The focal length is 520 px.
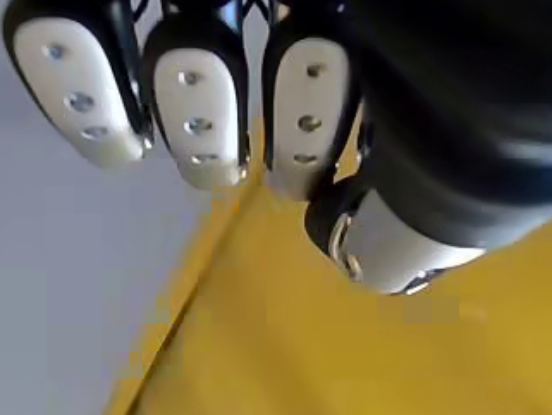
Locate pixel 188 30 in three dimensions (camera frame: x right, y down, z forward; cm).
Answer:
(-1.5, -3.0, 9.3)

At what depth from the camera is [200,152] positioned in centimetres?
11.1

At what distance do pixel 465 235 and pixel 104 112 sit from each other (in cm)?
7.0

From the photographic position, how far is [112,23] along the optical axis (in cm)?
9.2

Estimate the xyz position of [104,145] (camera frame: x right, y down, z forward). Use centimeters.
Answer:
(-3.5, -1.3, 10.9)

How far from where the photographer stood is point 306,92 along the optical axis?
0.10 metres

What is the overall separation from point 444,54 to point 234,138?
5.4 centimetres

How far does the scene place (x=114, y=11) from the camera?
0.09 meters

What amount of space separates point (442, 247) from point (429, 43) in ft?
0.12

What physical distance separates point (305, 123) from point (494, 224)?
44mm

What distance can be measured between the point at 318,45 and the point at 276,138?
0.076 feet

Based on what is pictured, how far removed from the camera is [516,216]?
0.07 meters

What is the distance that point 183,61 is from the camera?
0.09m

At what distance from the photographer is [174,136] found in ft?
0.35

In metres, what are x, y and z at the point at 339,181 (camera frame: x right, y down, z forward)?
(0.014, -0.006, 0.115)

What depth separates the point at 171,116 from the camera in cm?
10.3

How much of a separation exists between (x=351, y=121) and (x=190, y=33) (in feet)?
0.12

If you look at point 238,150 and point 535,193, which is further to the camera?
point 238,150

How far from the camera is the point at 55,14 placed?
0.286 feet
